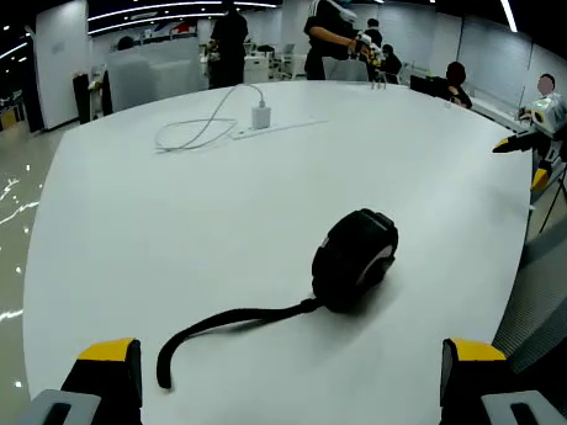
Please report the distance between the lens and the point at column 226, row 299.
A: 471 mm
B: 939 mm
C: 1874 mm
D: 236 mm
D
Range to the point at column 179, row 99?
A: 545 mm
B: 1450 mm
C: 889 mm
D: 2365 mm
C
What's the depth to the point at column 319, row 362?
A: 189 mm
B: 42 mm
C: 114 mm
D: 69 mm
A
